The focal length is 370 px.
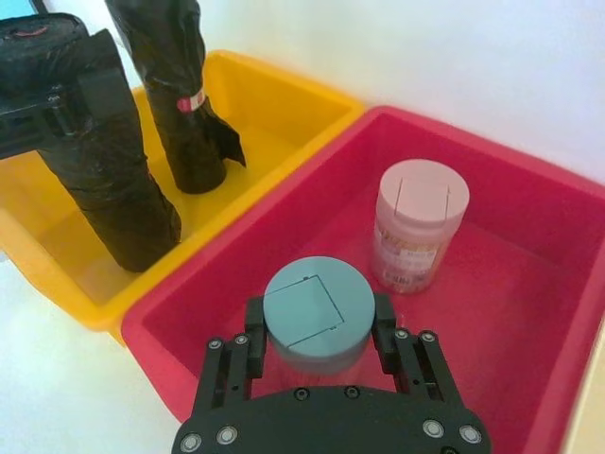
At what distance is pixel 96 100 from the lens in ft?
0.531

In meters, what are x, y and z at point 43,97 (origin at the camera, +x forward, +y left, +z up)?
(0.149, 0.105, 0.052)

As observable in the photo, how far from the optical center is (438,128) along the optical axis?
267 millimetres

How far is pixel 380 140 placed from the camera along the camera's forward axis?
0.963ft

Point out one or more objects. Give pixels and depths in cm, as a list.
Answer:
- garbage bag (118, 199): 21.4 cm
- red bin (171, 298): 18.6 cm
- blue-lidded jar (317, 306): 15.4 cm
- yellow bin (52, 270): 19.6 cm
- pink-lidded jar (416, 222): 19.8 cm

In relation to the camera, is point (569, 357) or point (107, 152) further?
point (107, 152)

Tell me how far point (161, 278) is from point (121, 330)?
3.0 cm

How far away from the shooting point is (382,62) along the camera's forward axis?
28.1cm

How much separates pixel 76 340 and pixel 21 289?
66mm

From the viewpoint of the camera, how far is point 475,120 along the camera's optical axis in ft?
0.860

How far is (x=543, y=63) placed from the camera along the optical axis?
0.704 feet

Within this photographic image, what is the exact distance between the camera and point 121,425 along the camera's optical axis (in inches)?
8.36

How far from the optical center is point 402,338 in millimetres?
142

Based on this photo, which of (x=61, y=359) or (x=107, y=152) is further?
(x=61, y=359)

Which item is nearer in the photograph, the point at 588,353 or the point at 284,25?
the point at 588,353

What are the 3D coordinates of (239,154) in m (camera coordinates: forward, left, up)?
(0.331, 0.057, 0.065)

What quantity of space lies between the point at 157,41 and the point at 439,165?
18.4 cm

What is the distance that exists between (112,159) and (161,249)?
0.275 feet
